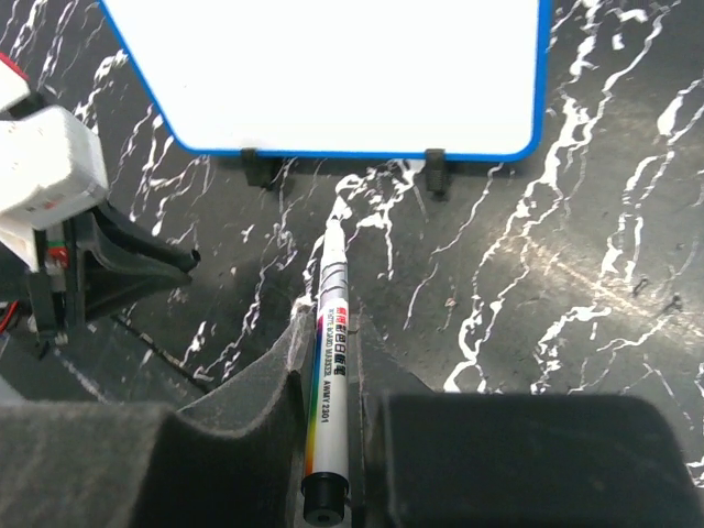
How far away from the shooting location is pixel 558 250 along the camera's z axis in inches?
12.63

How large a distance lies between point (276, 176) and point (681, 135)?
0.297 m

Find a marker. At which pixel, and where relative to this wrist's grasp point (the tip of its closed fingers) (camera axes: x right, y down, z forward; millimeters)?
(333, 276), offset (0, -15, 19)

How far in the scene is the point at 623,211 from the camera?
1.015 feet

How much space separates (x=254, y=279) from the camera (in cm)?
40.3

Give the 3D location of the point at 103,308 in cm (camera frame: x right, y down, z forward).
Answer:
(-16.9, 3.1, 32.5)

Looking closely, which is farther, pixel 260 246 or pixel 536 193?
pixel 260 246

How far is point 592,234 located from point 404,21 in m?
0.182

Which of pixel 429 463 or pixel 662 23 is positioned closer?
pixel 429 463

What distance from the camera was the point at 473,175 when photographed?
1.142 ft

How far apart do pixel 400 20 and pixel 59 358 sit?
1.455 feet

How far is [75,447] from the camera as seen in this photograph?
3.1 cm

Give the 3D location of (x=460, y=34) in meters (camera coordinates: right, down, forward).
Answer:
(0.061, -0.130, 0.269)

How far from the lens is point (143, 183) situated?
18.22 inches

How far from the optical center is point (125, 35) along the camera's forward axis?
0.338 meters

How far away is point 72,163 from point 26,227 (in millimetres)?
40

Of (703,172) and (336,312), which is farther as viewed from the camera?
(703,172)

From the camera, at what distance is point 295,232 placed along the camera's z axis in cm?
39.5
